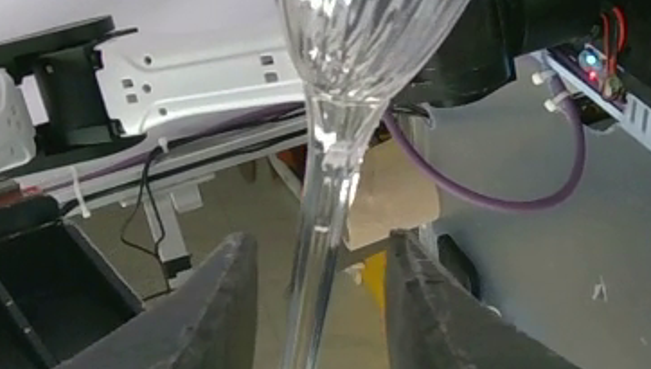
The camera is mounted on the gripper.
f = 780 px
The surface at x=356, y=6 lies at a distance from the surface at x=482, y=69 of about 0.34 metres.
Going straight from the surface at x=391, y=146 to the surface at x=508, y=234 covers 0.22 metres.
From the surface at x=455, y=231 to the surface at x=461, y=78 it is 0.43 metres.
